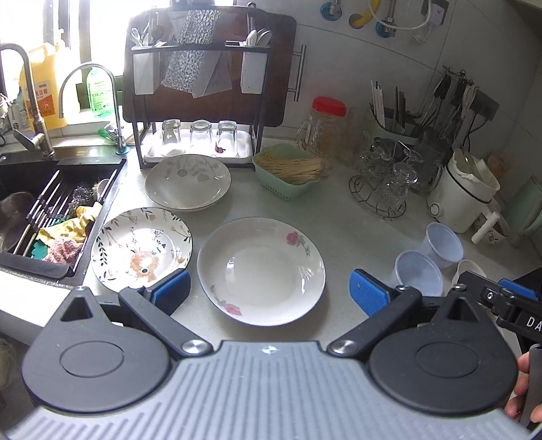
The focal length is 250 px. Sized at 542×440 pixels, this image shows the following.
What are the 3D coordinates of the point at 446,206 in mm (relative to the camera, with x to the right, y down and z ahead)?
(472, -20, 563)

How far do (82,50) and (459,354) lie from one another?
39.88 inches

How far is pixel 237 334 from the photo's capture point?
33.9cm

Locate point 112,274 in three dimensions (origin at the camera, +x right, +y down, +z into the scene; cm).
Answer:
(-26.1, 10.1, 35.4)

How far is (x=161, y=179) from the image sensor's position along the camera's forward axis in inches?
20.65

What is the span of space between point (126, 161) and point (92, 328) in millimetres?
634

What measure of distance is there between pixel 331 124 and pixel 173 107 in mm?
386

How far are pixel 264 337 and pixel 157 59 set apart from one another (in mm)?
532

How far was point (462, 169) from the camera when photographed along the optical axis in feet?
1.655

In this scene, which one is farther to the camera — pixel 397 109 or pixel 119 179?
pixel 397 109

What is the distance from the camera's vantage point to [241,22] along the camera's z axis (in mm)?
403

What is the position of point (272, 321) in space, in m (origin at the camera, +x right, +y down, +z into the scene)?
(0.002, 0.152, 0.336)

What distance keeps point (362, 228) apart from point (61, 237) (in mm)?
668

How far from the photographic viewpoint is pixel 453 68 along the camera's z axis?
0.565 meters

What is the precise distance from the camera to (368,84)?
0.624 meters

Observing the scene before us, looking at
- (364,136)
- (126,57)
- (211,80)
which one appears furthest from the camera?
(364,136)

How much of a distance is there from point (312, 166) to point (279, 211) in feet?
0.378

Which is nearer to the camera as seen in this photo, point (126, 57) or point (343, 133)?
point (126, 57)

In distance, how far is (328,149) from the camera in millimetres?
574

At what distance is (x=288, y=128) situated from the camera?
0.718 metres

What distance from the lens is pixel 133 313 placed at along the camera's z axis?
0.072 m

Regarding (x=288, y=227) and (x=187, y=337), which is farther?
(x=288, y=227)

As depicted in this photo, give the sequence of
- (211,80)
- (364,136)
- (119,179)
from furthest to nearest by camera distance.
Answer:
(364,136), (119,179), (211,80)
